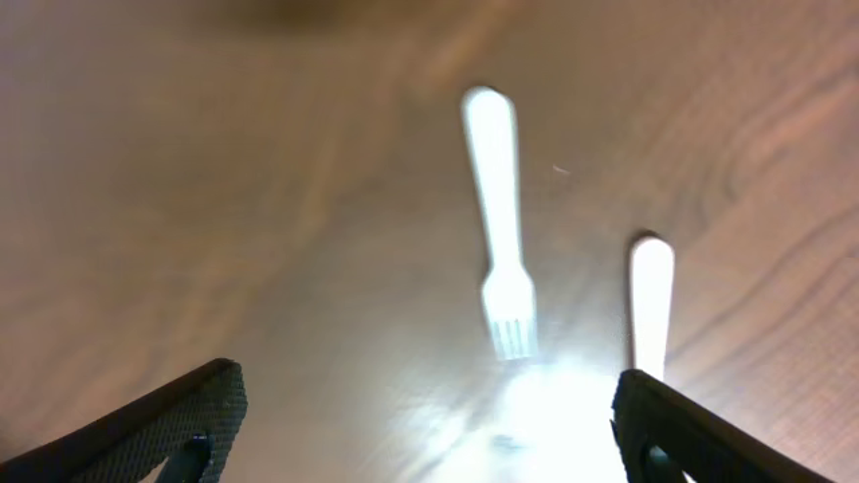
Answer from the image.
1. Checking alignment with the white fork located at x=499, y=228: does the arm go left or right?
Right.
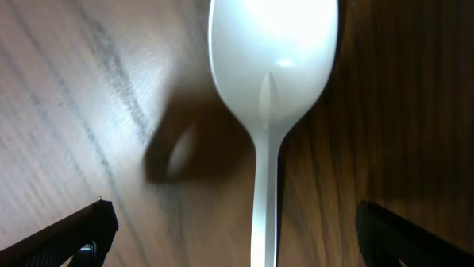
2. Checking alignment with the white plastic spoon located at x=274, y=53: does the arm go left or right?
Right.
